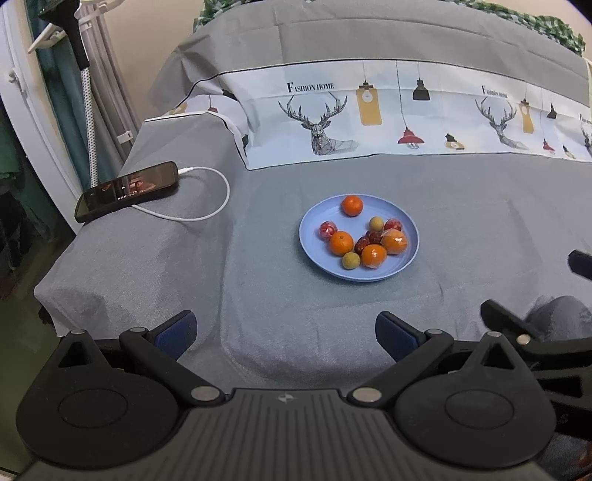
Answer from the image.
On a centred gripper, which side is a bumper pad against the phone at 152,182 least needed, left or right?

Right

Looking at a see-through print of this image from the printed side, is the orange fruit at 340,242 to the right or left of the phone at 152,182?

Right

